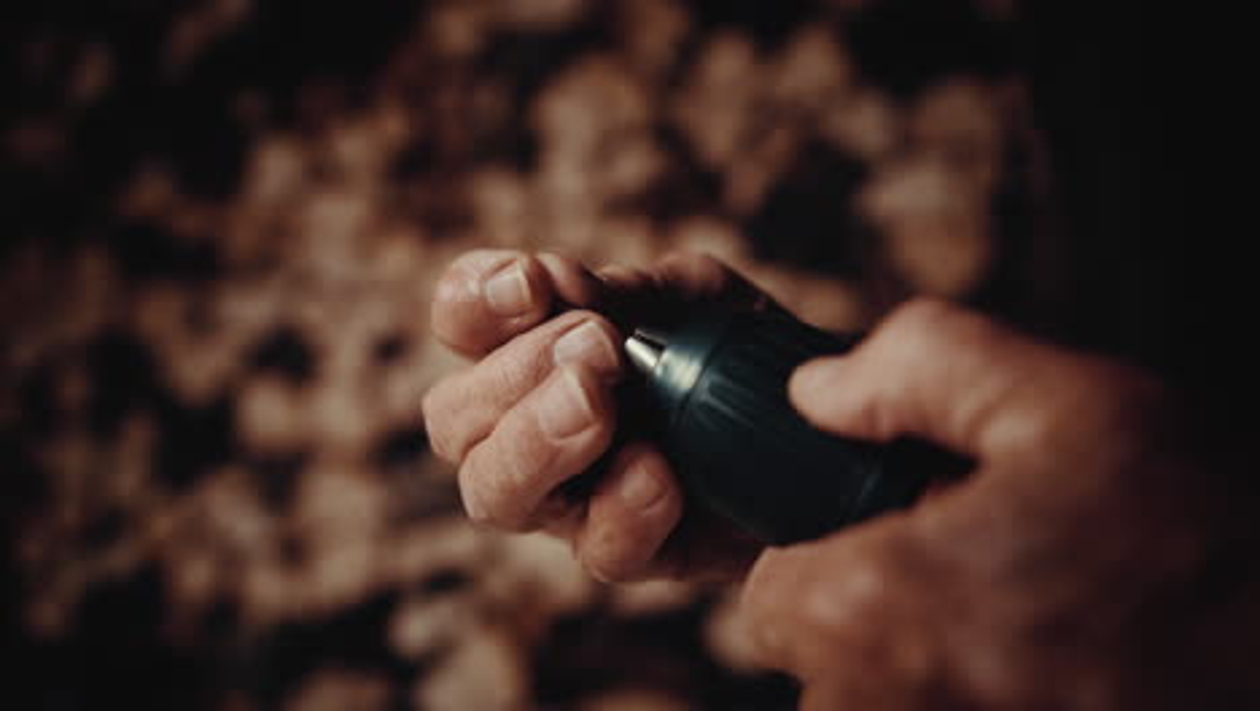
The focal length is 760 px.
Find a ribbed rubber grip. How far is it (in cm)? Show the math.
Position in the image: (771, 434)
Edge pixels: (679, 332), (846, 523)
Span in the image = √((846 − 679)² + (523 − 332)²) = 254 px
Physical span ≈ 5.0 cm
Depth = focal length × physical span ÷ span in the image = 760 × 5.0 ÷ 254 = 15.0 cm
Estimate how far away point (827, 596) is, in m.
0.126
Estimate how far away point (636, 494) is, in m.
0.174
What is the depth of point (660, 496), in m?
0.173
